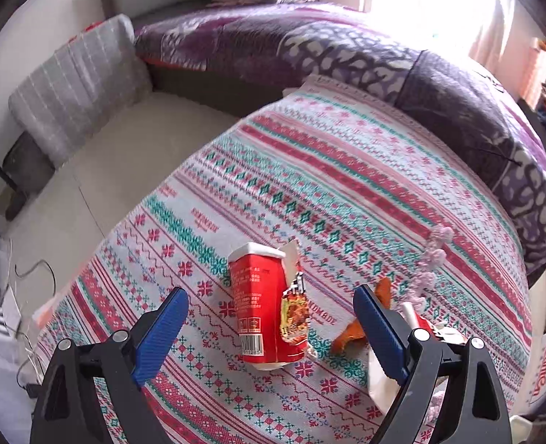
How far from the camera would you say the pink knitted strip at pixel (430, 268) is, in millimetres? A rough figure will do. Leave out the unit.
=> 180
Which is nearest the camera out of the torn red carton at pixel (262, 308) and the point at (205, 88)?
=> torn red carton at pixel (262, 308)
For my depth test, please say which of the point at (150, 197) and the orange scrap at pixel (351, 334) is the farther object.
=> point at (150, 197)
